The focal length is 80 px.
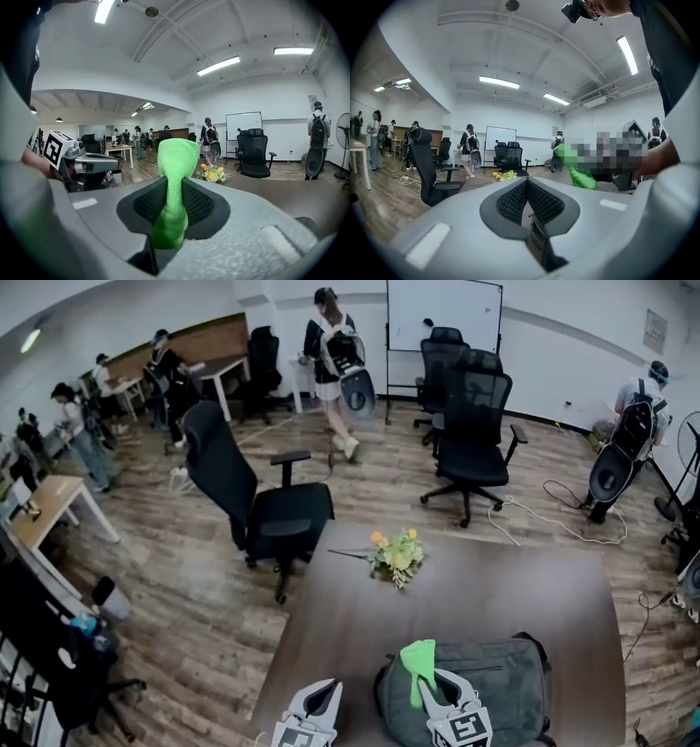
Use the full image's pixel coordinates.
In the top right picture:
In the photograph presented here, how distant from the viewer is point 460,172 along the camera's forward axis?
217.3cm

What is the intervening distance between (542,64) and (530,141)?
9.966ft

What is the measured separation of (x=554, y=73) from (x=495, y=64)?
186.3 cm

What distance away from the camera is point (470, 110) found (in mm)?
2875

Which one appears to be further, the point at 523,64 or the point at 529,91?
the point at 529,91

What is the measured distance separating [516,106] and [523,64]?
190.1 centimetres

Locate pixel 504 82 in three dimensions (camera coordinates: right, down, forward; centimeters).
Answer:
(-62.2, -154.9, 203.3)

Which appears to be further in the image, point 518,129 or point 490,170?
point 518,129

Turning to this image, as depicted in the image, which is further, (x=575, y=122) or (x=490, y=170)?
(x=575, y=122)

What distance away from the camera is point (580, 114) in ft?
11.94

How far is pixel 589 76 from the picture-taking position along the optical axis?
2017 mm

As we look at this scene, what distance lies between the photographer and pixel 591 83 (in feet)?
7.37

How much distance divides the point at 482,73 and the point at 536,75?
5.946 ft

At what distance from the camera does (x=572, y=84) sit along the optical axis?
2.55 m

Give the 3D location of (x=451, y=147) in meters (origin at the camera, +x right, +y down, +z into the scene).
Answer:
(-2.851, 0.373, 2.477)

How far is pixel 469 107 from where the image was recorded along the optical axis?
286.2 cm

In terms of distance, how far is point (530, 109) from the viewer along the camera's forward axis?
393.8 centimetres
